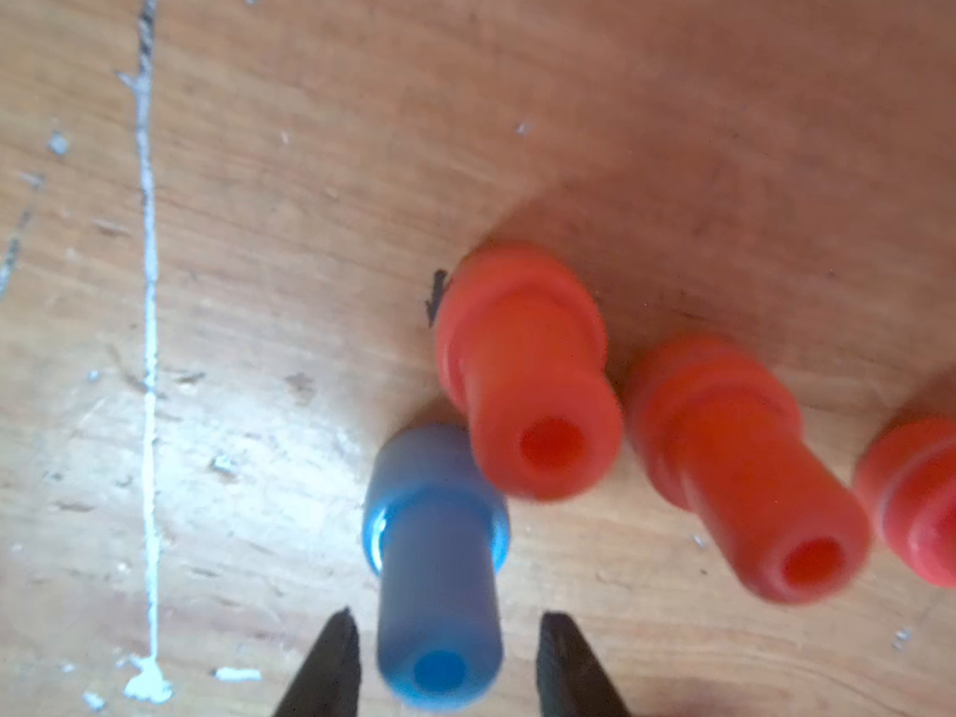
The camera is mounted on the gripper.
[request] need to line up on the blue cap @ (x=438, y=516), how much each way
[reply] left by 0.3 cm and up by 2.2 cm
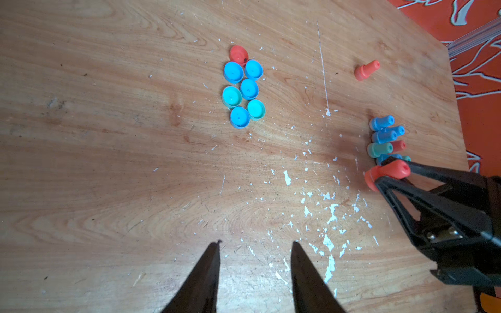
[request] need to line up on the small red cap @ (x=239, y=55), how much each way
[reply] left by 2.0 cm and up by 8.9 cm
